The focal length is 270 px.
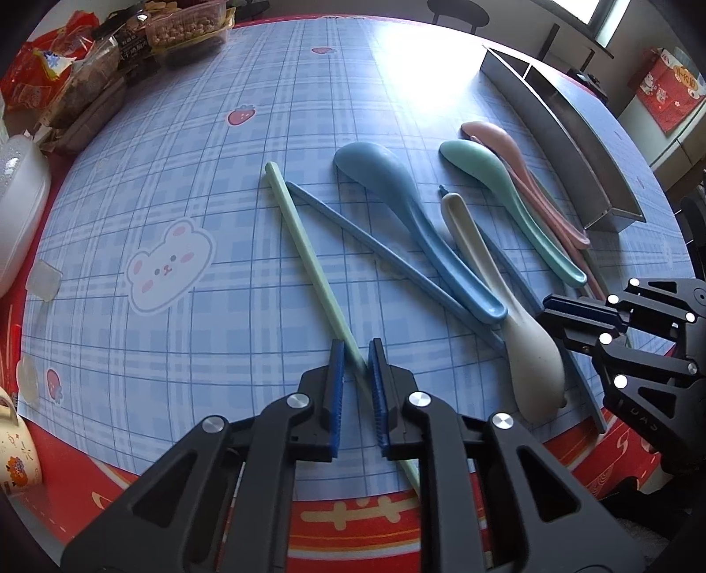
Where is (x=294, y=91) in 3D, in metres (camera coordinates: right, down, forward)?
(-0.054, -0.174, 0.200)

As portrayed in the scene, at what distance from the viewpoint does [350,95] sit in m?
0.20

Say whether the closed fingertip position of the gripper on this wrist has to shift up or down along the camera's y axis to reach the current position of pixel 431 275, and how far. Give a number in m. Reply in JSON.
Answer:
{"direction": "up", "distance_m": 0.039}

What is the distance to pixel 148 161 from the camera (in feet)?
0.54

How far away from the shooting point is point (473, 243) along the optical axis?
0.15 m

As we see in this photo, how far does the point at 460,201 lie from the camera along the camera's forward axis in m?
0.15

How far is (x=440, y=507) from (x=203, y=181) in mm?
207

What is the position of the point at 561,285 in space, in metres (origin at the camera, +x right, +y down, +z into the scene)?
(0.149, 0.002, 0.155)

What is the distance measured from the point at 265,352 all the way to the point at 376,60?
31.9 centimetres

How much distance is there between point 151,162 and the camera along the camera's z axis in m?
0.16

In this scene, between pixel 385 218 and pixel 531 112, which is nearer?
pixel 385 218

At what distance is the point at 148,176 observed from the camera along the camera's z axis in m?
0.16

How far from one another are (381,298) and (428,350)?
3.7cm

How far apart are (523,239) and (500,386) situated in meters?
0.10

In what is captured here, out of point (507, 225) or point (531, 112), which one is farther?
point (531, 112)

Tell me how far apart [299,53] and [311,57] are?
0.84 inches

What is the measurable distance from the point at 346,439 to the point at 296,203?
0.13 metres

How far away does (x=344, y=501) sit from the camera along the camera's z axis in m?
0.10

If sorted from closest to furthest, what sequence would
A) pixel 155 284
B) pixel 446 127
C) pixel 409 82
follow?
pixel 155 284 → pixel 446 127 → pixel 409 82

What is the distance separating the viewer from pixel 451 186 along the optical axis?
0.17m

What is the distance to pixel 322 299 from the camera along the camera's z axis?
0.14 m

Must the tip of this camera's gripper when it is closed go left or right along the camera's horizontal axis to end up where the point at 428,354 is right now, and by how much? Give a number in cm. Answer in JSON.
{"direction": "right", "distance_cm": 3.9}

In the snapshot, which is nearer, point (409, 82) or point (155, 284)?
point (155, 284)

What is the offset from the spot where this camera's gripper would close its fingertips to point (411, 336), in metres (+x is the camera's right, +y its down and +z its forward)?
(0.030, -0.008, 0.005)

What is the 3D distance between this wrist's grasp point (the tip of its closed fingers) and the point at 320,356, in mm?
16

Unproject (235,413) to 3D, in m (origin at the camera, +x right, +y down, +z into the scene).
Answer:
(-0.058, 0.064, 0.115)

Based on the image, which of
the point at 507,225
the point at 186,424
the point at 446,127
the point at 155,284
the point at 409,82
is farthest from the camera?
the point at 409,82
